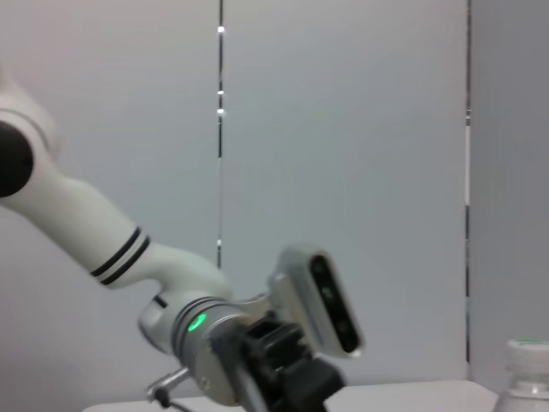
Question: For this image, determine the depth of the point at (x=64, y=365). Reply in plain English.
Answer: Around 0.80 metres.

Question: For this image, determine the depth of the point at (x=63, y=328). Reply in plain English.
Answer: Around 0.79 metres.

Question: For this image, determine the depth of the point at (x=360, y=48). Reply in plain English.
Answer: Around 0.86 metres.

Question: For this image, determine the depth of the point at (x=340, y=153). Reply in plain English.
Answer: Around 0.86 metres.

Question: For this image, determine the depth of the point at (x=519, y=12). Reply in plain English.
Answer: Around 0.77 metres.

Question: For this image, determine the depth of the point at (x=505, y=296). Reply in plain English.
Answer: Around 0.79 metres.

